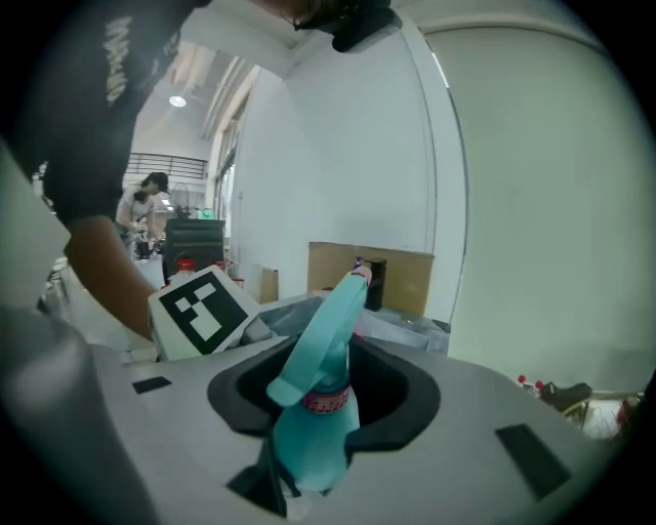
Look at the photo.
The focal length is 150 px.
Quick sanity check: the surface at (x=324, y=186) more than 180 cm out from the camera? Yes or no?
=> No.
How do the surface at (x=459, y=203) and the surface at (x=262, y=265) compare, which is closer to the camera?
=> The surface at (x=459, y=203) is nearer.
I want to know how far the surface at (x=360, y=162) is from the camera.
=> That's 62.3 cm.
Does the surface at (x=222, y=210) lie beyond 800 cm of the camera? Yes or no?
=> No.
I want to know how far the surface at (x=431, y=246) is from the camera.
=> 46.1 cm from the camera.
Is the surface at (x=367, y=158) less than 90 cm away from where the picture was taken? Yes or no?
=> Yes.
